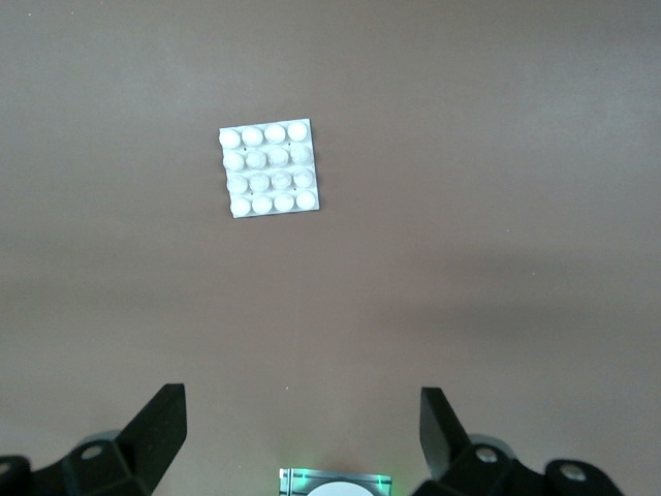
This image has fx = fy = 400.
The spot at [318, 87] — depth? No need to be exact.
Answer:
0.55 m
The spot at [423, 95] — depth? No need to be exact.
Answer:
0.55 m
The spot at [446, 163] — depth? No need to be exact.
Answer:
0.57 m
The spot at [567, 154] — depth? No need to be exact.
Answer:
0.56 m
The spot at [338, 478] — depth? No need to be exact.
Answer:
0.70 m
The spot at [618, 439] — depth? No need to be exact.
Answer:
0.65 m
